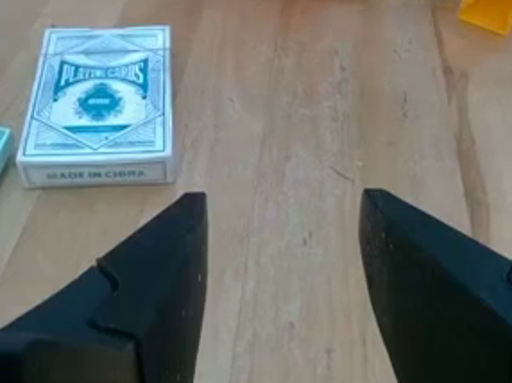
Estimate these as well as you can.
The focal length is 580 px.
| the white card box at (97, 140) width across | 64 millimetres |
